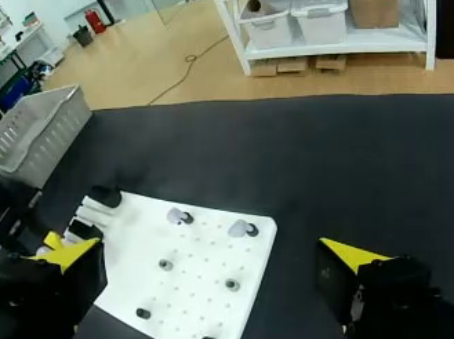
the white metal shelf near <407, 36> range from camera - 129.0 cm
